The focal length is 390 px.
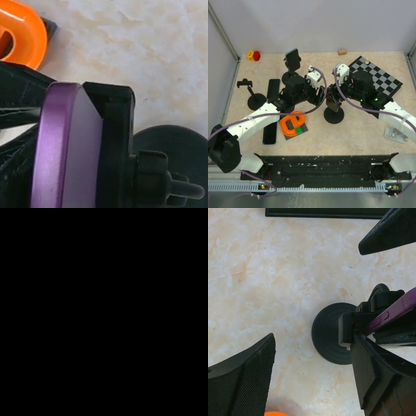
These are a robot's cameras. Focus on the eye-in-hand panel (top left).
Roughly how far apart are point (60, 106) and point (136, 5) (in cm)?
32.5

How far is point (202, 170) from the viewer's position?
0.343 m

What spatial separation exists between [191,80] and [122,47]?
78mm

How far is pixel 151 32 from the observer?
39.0cm

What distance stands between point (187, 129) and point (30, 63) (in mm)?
158

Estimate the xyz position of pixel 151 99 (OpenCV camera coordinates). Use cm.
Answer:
(4.8, -0.5, 37.6)

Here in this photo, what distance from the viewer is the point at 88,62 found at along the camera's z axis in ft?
1.290

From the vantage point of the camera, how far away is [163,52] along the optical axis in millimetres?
383

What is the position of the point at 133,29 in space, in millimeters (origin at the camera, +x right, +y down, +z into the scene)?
(32, -77, 393)

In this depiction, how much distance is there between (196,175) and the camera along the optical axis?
13.49 inches

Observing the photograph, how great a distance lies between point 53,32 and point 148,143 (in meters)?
0.150

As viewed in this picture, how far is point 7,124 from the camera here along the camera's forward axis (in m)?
0.176

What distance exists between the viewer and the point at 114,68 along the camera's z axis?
15.26 inches

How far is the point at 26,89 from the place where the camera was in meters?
0.138

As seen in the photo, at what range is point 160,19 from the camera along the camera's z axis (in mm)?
391

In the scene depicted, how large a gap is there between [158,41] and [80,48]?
8.0cm

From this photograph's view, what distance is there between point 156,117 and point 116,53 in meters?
0.077

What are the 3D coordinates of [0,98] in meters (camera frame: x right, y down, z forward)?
(-0.032, -0.002, 0.128)
